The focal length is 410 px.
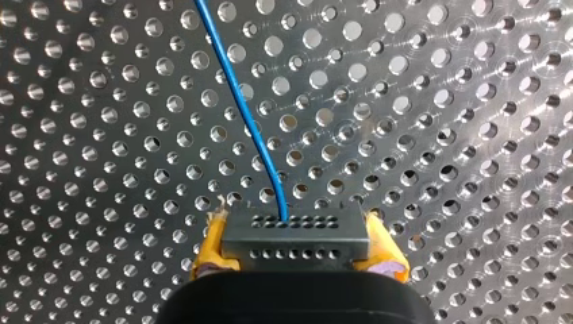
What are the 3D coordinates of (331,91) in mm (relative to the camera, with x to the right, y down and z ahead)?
(23, -43, 212)

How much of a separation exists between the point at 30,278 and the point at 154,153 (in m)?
0.140

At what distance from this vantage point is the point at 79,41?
220 mm

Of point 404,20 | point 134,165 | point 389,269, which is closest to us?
point 389,269

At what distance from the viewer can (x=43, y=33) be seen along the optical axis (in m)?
0.221

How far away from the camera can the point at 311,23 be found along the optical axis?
0.663ft

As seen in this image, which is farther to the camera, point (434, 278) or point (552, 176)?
point (434, 278)

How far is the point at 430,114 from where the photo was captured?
20.9cm

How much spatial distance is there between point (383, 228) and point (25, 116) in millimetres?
220

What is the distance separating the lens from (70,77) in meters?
0.227

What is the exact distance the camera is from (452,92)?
0.205 metres

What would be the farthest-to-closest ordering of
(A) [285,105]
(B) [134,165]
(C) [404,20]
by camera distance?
(B) [134,165] > (A) [285,105] > (C) [404,20]

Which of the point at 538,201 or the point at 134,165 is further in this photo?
the point at 134,165

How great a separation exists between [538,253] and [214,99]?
19.9 cm

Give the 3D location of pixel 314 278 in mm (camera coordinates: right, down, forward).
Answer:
(5, 21, 82)

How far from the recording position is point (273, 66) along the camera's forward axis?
211 mm

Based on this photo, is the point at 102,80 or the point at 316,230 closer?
the point at 316,230

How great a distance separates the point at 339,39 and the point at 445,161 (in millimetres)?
84

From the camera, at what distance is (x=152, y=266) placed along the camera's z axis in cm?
26.3

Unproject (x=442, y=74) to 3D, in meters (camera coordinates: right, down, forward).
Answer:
(0.076, -0.049, 0.202)

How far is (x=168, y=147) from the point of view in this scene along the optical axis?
0.234 m

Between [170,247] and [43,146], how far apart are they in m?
0.097

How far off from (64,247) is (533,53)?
29.4 centimetres
